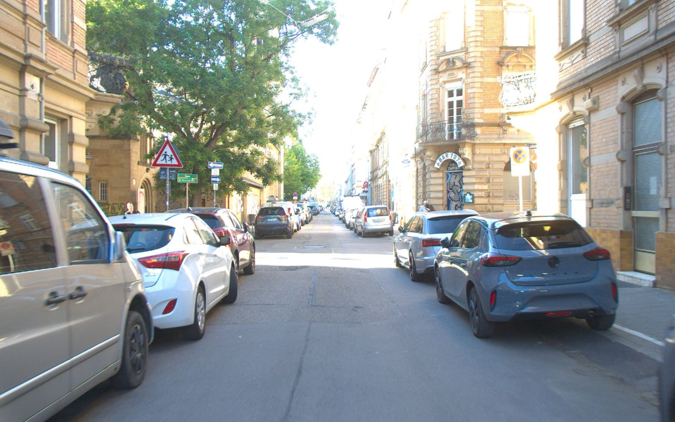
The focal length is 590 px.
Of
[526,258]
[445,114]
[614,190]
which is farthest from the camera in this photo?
[445,114]

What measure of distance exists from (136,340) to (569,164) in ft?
39.6

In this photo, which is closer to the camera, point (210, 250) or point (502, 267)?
point (502, 267)

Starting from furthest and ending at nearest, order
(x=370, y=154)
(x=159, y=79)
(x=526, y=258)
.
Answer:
(x=370, y=154) → (x=159, y=79) → (x=526, y=258)

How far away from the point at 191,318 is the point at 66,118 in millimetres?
9708

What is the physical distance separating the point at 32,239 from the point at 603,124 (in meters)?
11.6

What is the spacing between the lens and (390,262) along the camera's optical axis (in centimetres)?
1642

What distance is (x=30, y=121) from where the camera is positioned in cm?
1171

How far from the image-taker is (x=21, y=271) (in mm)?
3358

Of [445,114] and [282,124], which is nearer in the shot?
[445,114]

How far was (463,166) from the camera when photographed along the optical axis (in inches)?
1183

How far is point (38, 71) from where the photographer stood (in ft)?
39.4

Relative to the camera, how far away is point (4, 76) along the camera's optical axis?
440 inches

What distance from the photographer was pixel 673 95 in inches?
383

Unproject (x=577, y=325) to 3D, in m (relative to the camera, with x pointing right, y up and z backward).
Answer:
(3.08, -1.40, -7.49)

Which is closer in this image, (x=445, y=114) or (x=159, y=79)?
(x=159, y=79)

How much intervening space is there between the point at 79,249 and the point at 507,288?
4.60 meters

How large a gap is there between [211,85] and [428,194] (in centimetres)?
1314

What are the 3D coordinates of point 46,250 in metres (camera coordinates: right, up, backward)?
(-1.86, -0.24, -3.78)

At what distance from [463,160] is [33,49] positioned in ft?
71.6

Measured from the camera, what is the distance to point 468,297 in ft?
26.0

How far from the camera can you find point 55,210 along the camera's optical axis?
153 inches

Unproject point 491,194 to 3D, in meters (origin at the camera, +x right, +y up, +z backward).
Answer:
(7.77, 0.81, -29.48)
